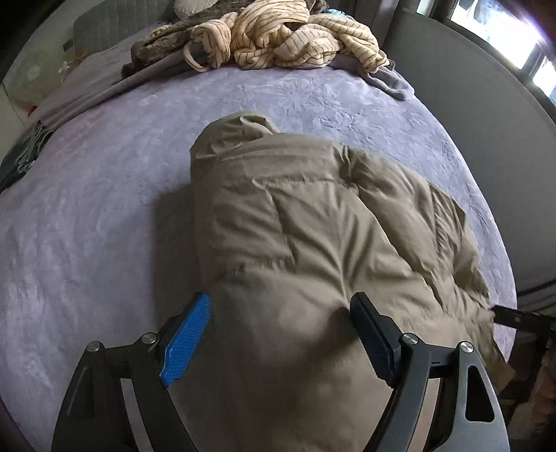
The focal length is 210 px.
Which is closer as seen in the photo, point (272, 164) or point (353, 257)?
point (353, 257)

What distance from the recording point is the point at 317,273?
0.114m

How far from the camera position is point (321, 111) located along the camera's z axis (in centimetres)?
34.9

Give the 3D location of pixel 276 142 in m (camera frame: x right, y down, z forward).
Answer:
(-0.002, -0.070, 0.150)

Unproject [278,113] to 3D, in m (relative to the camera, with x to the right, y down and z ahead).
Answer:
(-0.002, -0.218, 0.334)

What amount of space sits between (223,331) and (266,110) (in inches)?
13.91

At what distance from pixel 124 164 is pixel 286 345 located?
35.4cm

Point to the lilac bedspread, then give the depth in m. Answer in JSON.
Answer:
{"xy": [104, 209], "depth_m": 0.230}

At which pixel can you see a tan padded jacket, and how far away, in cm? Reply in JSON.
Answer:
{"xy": [312, 243], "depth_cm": 11.8}

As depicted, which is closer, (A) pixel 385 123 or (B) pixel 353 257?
(B) pixel 353 257

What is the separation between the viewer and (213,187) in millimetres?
148

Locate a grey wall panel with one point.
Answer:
(469, 87)

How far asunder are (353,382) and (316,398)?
21mm

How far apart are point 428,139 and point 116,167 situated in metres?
0.599

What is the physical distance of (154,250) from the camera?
8.68 inches

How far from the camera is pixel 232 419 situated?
0.150m

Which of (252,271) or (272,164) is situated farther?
(272,164)

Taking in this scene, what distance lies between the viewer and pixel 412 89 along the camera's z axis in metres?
0.414

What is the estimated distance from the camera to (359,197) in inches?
5.28

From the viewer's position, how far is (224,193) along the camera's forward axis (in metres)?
0.141
